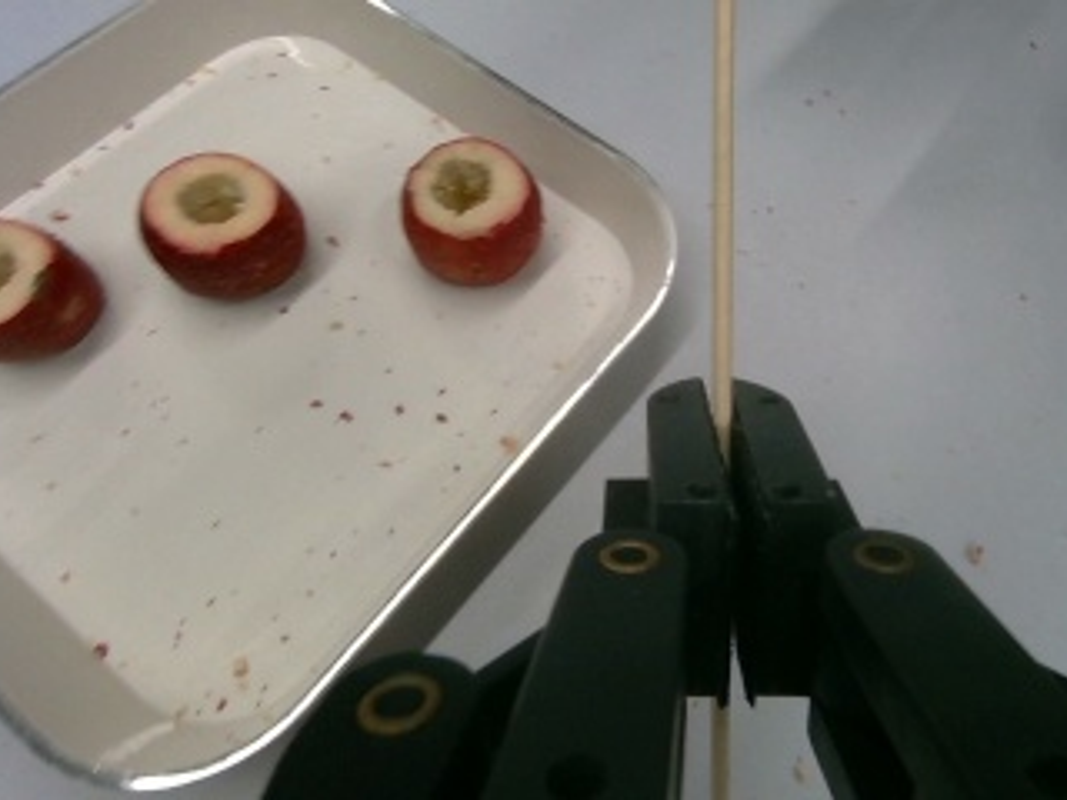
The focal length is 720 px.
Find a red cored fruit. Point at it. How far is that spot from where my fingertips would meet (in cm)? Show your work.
Where the fingertips would meet: at (703, 441), depth ~ 11.2 cm
Red cored fruit: at (15, 288), depth ~ 14.0 cm
Ahead = object depth - fingertip depth = 14.0 - 11.2 = 2.8 cm
Right of the fingertips ~ -13.2 cm
Down from the fingertips ~ -2.8 cm
Total distance = sqrt(ahead**2 + right**2 + down**2) = sqrt(2.8**2 + (-13.2)**2 + (-2.8)**2) = 13.8 cm
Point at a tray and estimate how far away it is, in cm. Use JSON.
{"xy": [211, 485], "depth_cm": 14.5}
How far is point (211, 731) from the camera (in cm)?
12.6
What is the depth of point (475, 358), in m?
0.158
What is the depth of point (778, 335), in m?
0.166
